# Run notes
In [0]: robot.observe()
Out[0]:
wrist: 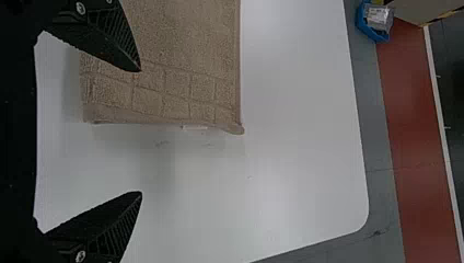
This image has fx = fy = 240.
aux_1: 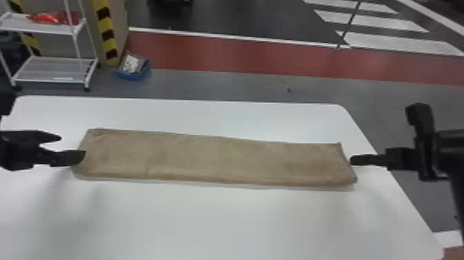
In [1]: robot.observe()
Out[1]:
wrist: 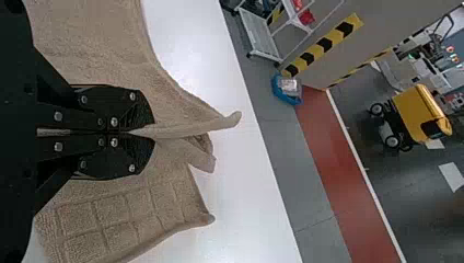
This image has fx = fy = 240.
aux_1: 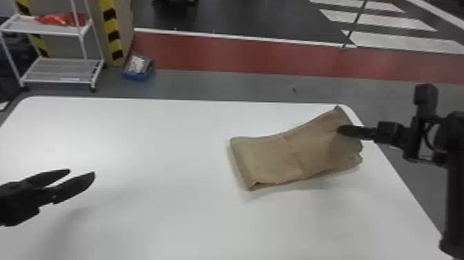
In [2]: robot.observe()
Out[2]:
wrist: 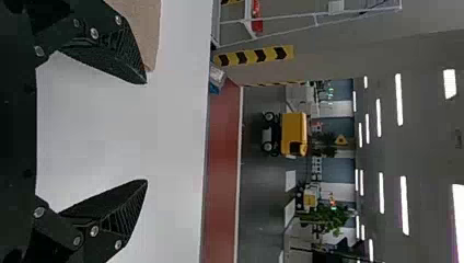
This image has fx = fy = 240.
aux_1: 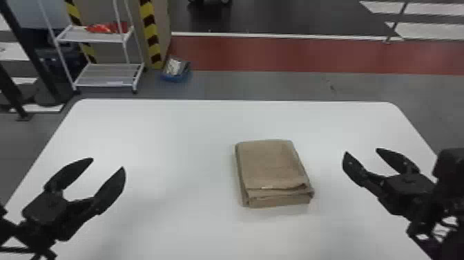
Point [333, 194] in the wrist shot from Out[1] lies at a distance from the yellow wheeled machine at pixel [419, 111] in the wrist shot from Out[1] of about 217.9 cm.
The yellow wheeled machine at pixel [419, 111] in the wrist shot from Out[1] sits 318.6 cm from the camera.
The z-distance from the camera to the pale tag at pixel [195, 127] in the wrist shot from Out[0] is 26.6 cm.
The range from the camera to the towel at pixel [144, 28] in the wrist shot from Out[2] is 33.5 cm.
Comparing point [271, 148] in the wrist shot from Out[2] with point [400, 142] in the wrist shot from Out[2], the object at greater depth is point [400, 142] in the wrist shot from Out[2].
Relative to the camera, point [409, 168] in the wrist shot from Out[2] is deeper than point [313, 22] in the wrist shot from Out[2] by 296.8 cm.
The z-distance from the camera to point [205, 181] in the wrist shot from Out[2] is 226.9 cm.
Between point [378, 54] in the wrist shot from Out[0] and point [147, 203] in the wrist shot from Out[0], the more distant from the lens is point [378, 54] in the wrist shot from Out[0].
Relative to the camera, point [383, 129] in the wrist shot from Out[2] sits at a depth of 729.9 cm.
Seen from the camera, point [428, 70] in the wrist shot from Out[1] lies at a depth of 707.7 cm.
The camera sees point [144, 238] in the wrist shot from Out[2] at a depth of 38.6 cm.
